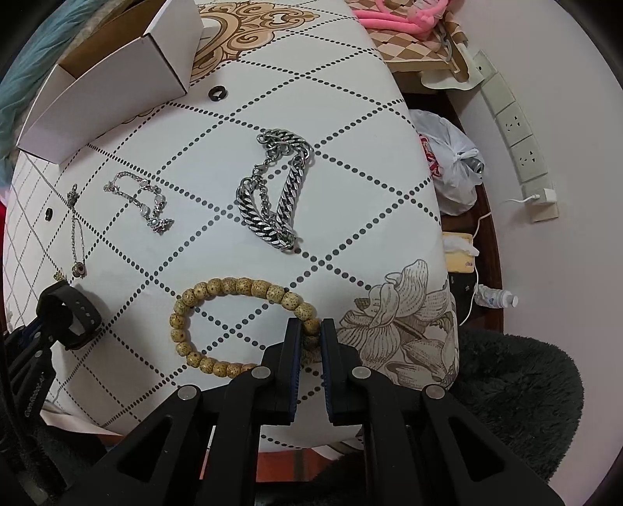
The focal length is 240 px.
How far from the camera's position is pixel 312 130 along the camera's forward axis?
131 millimetres

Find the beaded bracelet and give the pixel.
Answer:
[218,327]

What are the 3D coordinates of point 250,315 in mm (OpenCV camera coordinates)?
(-33, 28, 127)

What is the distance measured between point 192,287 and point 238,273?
0.03 meters

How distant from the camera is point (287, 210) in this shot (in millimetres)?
128

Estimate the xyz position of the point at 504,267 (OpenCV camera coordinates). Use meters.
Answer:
(0.510, 0.007, 0.477)

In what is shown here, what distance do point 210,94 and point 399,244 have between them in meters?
0.16

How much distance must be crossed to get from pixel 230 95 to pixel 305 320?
0.16 meters

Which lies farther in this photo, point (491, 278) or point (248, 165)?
point (491, 278)

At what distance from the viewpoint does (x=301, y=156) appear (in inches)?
5.08

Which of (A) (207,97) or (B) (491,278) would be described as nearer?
(A) (207,97)

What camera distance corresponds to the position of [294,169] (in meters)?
0.13

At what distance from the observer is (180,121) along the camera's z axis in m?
0.13

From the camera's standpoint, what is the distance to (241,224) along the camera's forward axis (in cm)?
12.9

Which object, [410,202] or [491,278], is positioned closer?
[410,202]

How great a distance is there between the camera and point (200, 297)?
0.12 m

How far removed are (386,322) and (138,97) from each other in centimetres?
23.5

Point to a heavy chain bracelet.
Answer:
(273, 191)

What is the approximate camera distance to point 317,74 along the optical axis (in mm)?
133
